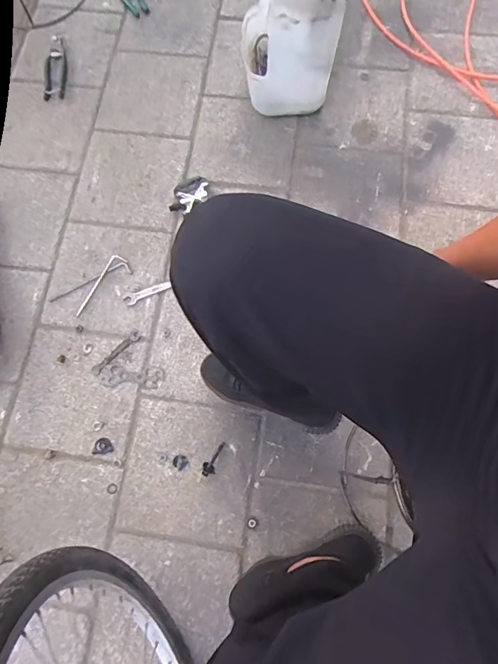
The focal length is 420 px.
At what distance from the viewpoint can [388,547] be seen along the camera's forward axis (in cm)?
75.6

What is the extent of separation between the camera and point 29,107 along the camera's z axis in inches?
40.47

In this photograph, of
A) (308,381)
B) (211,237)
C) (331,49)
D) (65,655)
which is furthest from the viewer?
(331,49)

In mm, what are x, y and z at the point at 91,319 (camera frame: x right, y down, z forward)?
(-333, -26, 891)

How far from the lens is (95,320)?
89.0cm

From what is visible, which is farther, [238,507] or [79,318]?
[79,318]

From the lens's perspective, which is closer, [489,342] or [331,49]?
[489,342]

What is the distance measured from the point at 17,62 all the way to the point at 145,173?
46.6 centimetres

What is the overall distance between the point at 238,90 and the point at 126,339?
65.9 centimetres

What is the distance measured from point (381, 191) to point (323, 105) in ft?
0.81

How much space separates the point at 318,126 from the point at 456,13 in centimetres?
48.6

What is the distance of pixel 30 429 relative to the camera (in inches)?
32.62

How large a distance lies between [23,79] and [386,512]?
1287 millimetres

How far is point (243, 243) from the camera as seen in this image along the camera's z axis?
1.141 ft

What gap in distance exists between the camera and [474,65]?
103.2cm

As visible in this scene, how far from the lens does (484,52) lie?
3.413ft

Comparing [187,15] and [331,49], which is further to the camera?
[187,15]

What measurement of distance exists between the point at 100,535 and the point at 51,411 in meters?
0.25

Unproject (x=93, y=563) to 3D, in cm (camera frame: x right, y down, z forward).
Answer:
(-21.9, 32.7, 59.6)

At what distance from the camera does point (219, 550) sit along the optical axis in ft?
2.51

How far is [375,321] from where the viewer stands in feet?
1.24

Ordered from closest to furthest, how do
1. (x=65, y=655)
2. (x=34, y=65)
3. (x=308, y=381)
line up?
(x=308, y=381) → (x=65, y=655) → (x=34, y=65)

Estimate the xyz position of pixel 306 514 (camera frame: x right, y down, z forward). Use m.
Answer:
(0.105, 0.336, 0.777)
